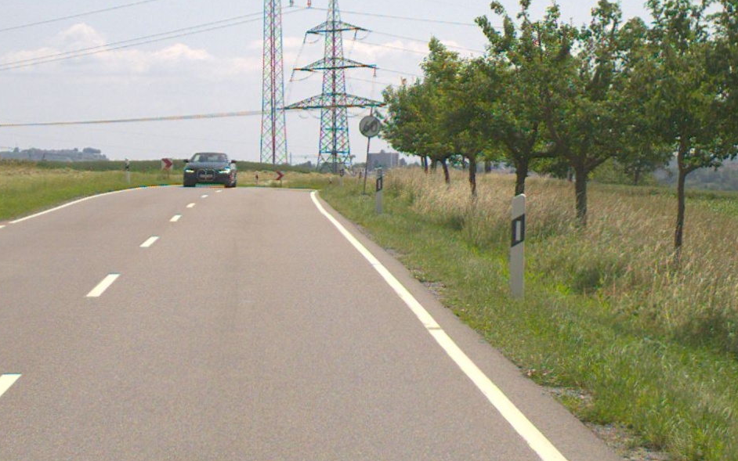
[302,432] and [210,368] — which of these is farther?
[210,368]

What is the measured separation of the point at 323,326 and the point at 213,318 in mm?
1194

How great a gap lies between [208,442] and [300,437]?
0.59 metres

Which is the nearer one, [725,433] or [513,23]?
[725,433]

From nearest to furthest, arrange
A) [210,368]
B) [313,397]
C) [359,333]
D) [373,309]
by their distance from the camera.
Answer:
[313,397] < [210,368] < [359,333] < [373,309]

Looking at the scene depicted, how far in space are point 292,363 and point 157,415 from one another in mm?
3528

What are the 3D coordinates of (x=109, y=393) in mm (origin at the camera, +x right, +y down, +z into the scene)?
(-1551, 967, 16011)

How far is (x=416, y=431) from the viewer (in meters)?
14.4

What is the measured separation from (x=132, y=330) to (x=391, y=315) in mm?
3215

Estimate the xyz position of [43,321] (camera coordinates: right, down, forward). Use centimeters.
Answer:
(-268, 74, 2209)

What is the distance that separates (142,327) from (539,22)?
80.4ft

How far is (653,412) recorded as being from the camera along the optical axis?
15.3 m

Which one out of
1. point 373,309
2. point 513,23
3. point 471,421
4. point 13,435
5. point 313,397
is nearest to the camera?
point 13,435

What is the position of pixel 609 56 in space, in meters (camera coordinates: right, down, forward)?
(4.01, -2.88, 44.92)

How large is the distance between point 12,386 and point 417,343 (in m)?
4.65

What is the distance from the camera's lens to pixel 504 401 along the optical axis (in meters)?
16.0

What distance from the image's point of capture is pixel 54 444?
44.0 ft

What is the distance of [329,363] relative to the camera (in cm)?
1836

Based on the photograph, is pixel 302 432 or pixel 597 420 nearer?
pixel 302 432

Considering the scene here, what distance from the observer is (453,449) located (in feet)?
43.9

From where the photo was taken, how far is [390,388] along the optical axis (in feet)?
55.1

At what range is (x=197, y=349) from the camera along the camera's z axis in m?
19.5

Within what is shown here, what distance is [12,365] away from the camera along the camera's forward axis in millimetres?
17803
